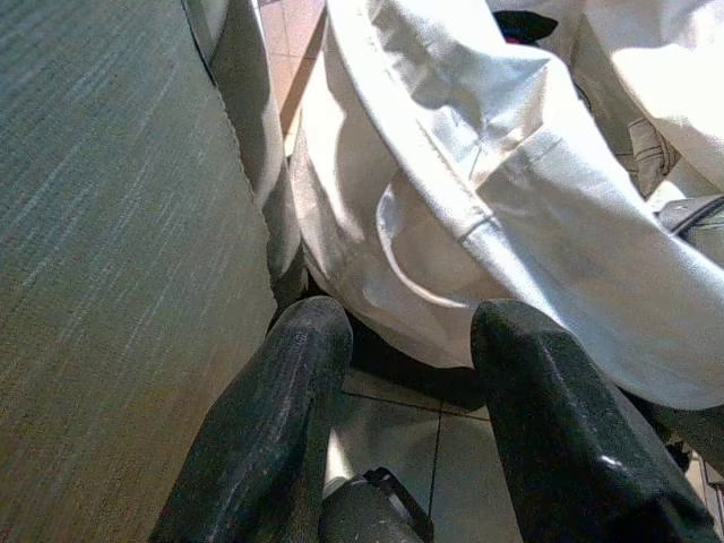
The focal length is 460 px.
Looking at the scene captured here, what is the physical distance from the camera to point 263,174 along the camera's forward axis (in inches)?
11.49

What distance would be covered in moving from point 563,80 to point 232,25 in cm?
14.4

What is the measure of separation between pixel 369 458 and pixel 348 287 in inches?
14.83

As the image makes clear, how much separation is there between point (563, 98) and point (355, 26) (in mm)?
109

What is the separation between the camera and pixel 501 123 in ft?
0.590

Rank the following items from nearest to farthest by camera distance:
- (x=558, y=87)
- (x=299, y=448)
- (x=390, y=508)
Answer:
(x=299, y=448) < (x=558, y=87) < (x=390, y=508)

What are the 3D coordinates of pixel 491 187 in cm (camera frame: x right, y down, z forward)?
(5.6, -3.9, 19.9)

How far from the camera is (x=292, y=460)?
2.43 inches

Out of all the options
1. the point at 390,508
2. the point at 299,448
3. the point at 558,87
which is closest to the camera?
the point at 299,448

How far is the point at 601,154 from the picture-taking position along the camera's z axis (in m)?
0.162

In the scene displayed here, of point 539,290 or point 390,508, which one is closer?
point 539,290

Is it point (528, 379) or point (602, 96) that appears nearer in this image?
point (528, 379)

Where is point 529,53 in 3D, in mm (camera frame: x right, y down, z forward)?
(61, -82, 166)

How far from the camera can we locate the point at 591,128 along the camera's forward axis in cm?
16.2

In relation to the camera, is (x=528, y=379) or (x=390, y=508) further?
(x=390, y=508)

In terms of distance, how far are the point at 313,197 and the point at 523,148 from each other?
9.41 inches

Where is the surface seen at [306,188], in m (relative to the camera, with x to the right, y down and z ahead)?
(-0.051, -0.077, 0.401)

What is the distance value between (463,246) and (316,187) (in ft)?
0.667

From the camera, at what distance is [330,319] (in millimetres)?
90

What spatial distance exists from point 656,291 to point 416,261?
0.129 meters

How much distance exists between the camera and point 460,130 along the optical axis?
196 mm

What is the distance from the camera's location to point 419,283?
28.7 cm

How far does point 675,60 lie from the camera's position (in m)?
0.348
